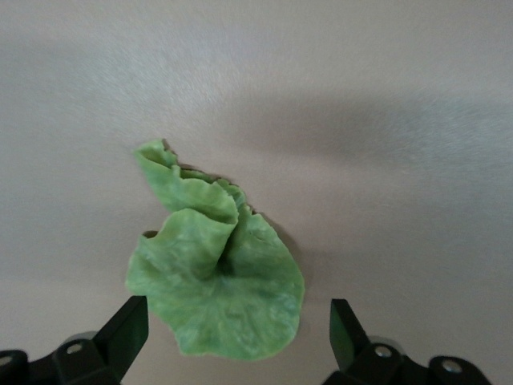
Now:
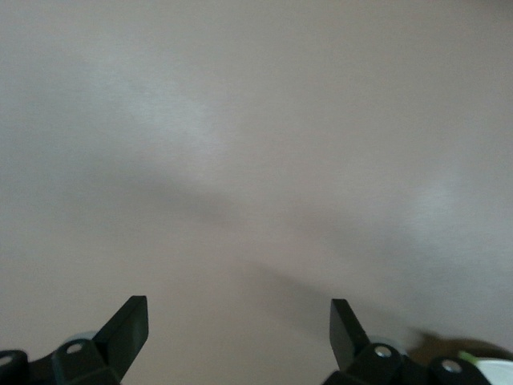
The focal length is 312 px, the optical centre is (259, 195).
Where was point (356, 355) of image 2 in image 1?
on the gripper
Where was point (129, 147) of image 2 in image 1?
[201, 170]
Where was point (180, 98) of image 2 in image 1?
[265, 62]
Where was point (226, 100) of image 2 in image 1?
[349, 42]
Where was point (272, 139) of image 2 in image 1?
[445, 89]
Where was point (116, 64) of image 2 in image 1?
[135, 35]
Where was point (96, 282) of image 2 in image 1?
[212, 368]
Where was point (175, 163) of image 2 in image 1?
[285, 175]
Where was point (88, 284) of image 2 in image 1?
[201, 372]
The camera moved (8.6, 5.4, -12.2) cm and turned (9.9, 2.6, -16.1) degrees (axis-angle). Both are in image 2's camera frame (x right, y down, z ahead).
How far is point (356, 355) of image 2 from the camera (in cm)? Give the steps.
In image 1: it moves with the camera, so can't triangulate
Depth ~ 11.2 cm
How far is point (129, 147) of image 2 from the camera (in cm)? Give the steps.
In image 1: (201, 170)
Lens distortion: small
Without the rotation = (201, 170) rotated by (-9.9, -2.6, 16.1) degrees = (188, 206)
Disparity in x = 188 - 129 = 59 px
Pixels from centre = 188 - 259 = -71 px
Depth = (focal length * move right - pixels from centre * move ahead) / disparity = (312 * 8.6 - (-71) * (-12.2)) / 59 = (2683.2 - 866.2) / 59 = 1817 / 59 = 30.8 cm
